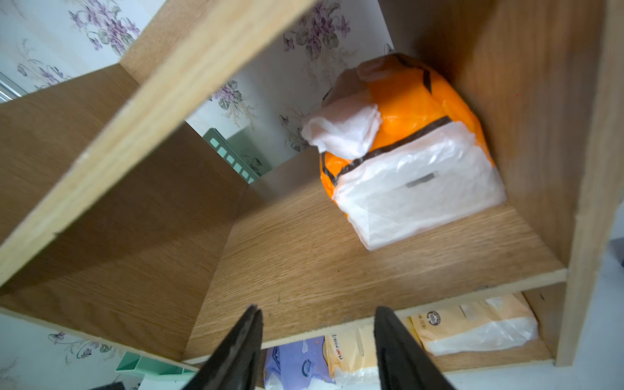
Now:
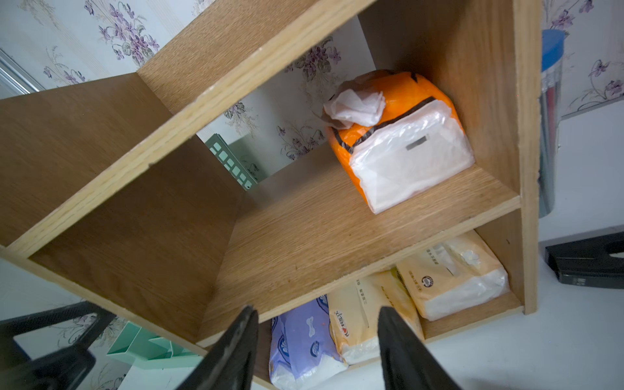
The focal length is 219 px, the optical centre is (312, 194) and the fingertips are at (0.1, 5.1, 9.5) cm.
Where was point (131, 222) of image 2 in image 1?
[109, 241]
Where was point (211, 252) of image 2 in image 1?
[203, 260]
